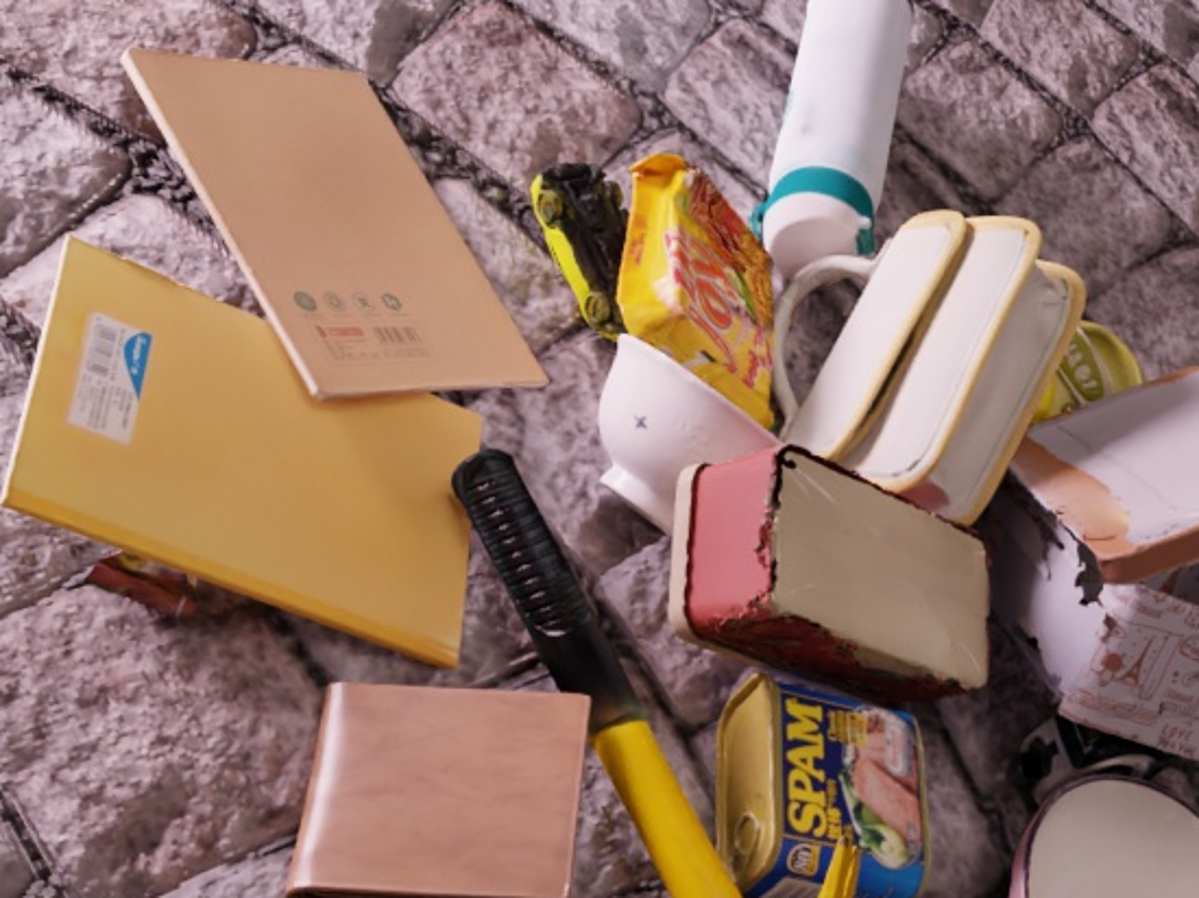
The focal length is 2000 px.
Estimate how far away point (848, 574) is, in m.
0.892
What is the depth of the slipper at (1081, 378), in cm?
110.6
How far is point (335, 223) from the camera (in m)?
0.973
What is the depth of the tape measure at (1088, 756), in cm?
100.0
